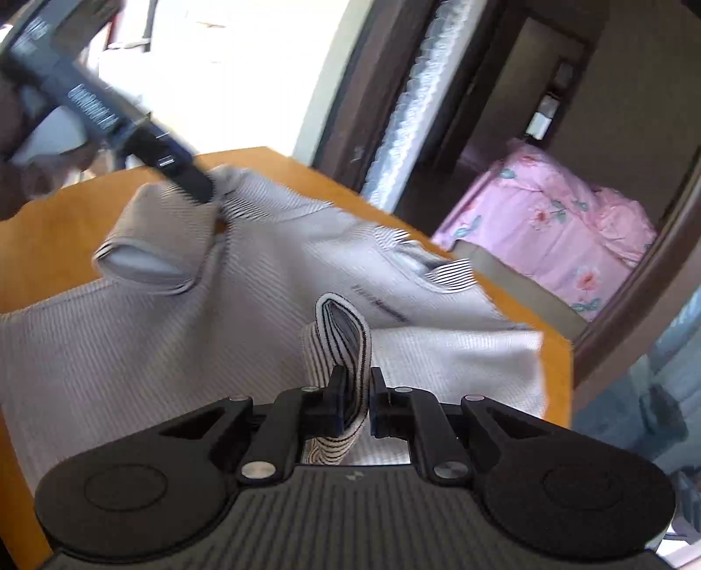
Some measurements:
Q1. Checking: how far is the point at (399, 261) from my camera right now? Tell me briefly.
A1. Its depth is about 33.3 cm.

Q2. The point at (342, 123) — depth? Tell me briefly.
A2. Around 64.9 cm.

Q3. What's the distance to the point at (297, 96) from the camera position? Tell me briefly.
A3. The depth is 56.9 cm.

